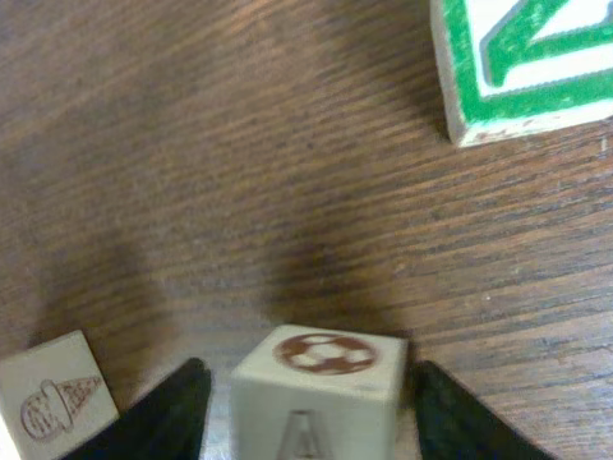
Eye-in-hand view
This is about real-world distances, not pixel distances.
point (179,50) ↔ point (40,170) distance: 5.9 cm
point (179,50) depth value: 11.0 cm
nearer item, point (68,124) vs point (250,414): point (250,414)
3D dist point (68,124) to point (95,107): 1.1 cm
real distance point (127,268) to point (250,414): 6.6 cm
